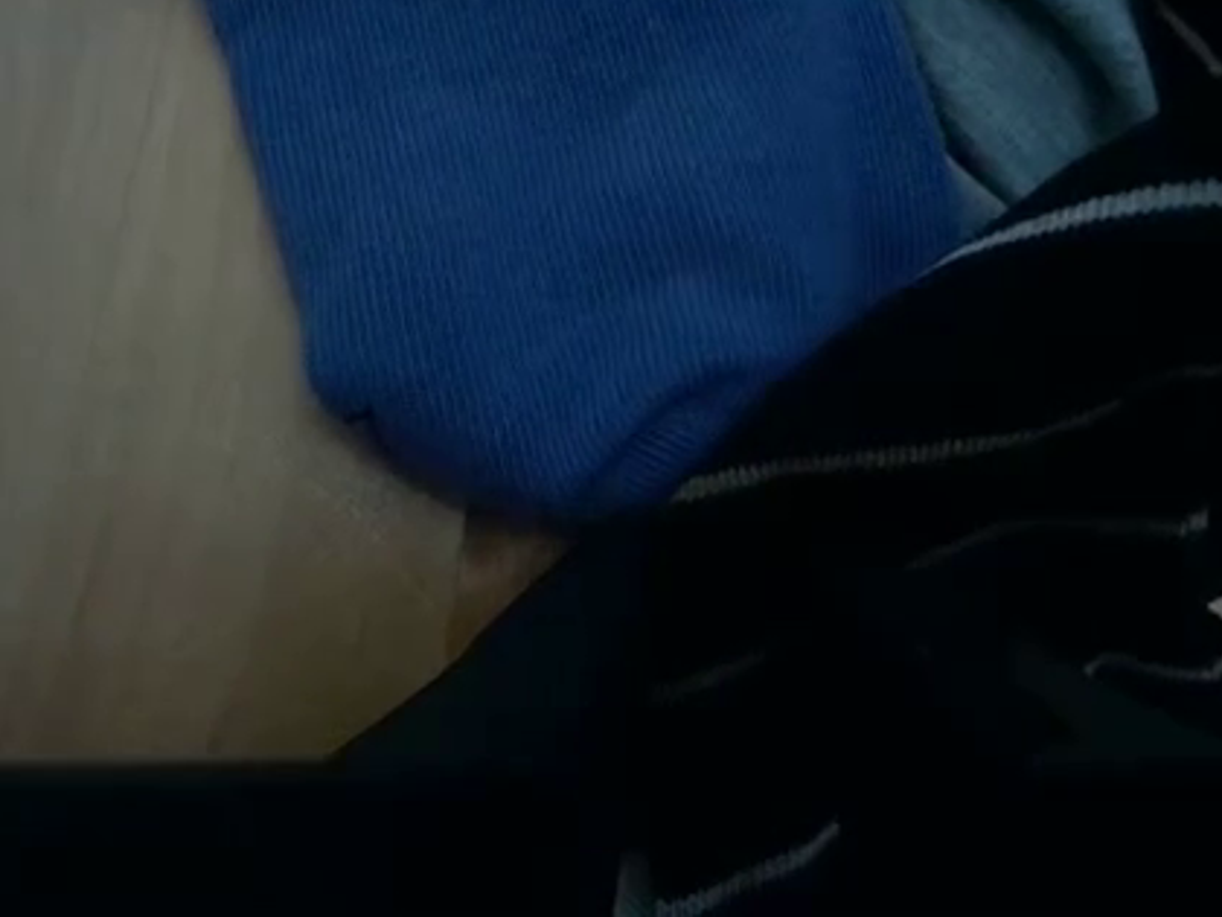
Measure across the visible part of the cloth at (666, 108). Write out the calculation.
Actual size ≈ 8.1 cm
Opposite edges: (278, 225), (899, 38)
Size in pixels = sqrt((899 - 278)^2 + (225 - 38)^2) = 649 px
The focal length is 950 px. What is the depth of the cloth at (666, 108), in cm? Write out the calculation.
Distance from the camera = focal length * actual size / size in pixels = 950 * 8.1 / 649 = 11.9 cm
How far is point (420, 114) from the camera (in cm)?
10.9
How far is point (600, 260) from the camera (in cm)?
10.7
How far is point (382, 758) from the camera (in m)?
0.057
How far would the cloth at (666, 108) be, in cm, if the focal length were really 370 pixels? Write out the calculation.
Distance from the camera = focal length * actual size / size in pixels = 370 * 8.1 / 649 = 4.6 cm
